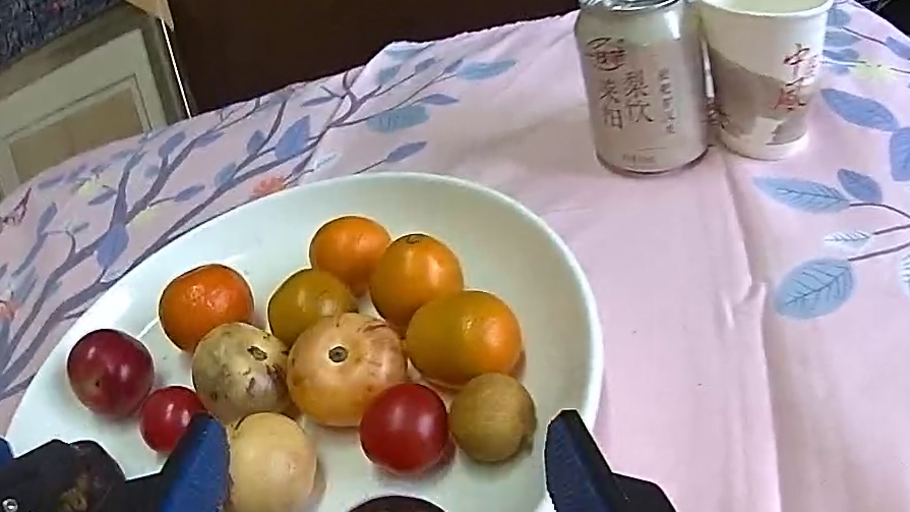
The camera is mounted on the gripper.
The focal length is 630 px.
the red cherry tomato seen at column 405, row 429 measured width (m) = 0.029
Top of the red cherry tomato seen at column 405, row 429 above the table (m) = 0.032
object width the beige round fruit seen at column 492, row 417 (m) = 0.028
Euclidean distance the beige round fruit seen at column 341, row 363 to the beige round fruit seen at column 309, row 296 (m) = 0.042
